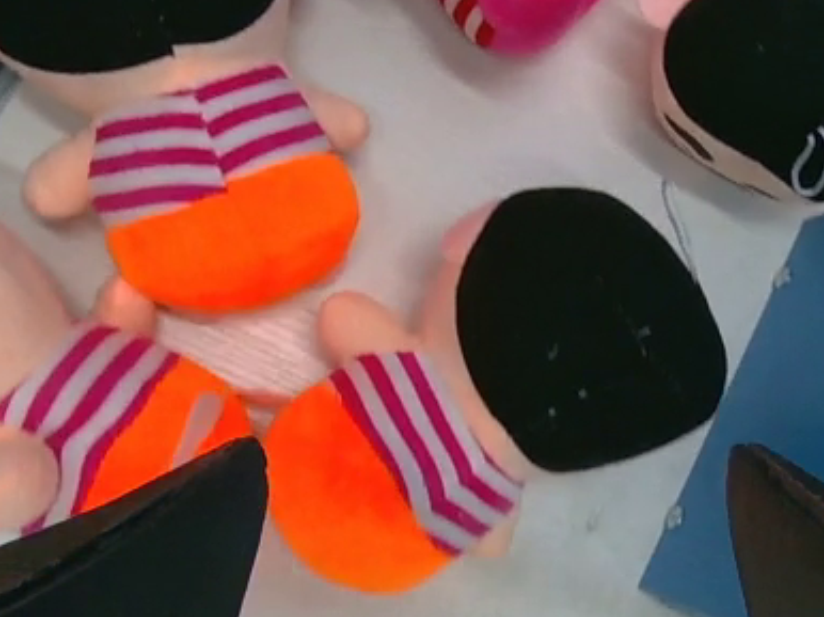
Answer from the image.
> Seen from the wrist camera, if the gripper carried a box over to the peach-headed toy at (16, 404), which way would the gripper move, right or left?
left
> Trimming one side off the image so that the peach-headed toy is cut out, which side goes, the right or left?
left
